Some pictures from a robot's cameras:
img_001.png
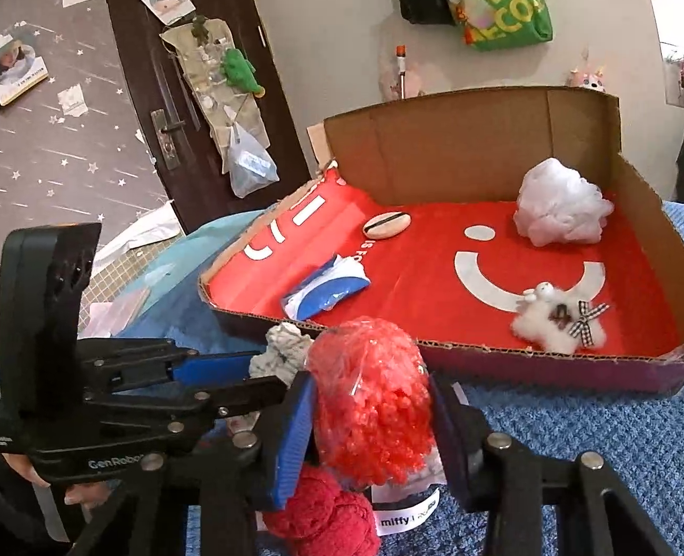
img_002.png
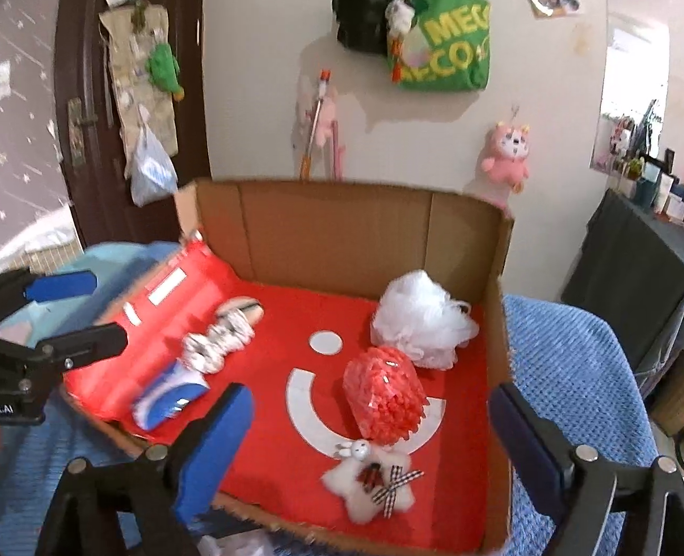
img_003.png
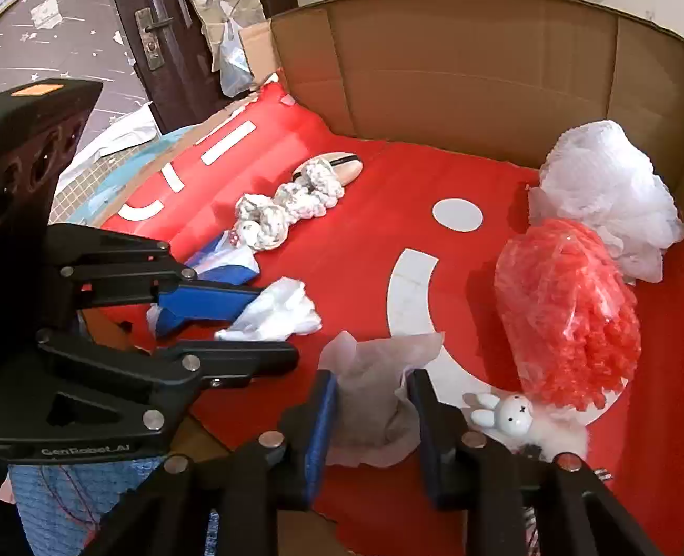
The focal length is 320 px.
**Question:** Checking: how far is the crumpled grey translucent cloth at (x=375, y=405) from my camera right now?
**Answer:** 10.9 centimeters

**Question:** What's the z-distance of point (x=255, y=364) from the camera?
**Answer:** 12.1 centimeters

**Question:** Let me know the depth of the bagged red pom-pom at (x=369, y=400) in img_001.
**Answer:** 9.3 centimeters

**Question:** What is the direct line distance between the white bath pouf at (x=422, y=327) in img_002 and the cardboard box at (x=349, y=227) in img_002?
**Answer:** 13.2 centimeters

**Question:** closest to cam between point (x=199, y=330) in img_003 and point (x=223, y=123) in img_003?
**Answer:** point (x=199, y=330) in img_003

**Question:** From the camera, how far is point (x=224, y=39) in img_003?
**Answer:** 88.2 centimeters

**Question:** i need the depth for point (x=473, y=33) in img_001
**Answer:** 77.2 centimeters

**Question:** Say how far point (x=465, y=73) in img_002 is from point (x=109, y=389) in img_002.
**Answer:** 112.0 centimeters

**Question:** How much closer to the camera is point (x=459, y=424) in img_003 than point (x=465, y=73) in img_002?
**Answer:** 73.5 centimeters

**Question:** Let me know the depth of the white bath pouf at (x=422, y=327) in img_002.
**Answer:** 25.0 centimeters

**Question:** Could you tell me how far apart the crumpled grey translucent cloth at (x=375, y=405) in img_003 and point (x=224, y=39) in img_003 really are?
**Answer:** 127.9 centimeters

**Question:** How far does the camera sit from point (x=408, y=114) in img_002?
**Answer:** 106.9 centimeters

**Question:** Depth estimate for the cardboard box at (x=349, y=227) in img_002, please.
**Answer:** 32.6 centimeters

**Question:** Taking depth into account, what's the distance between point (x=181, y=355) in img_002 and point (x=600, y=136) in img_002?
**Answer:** 134.6 centimeters

